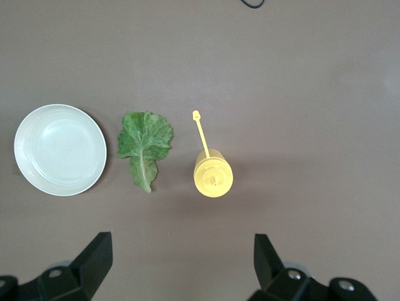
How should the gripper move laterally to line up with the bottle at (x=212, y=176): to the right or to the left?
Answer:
Right
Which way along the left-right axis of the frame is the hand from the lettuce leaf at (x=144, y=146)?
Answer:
Right
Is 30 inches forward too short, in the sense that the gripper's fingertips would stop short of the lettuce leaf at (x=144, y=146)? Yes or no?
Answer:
No
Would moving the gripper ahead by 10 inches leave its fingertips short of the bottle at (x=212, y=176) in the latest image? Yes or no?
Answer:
No
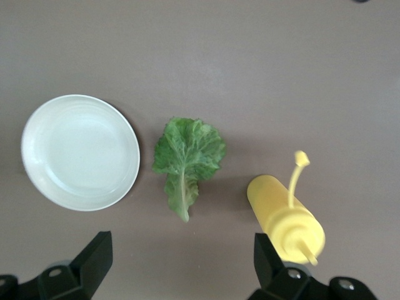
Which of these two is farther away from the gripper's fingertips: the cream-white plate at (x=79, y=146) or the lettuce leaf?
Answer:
The cream-white plate
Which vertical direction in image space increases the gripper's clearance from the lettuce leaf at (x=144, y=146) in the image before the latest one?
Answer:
Down
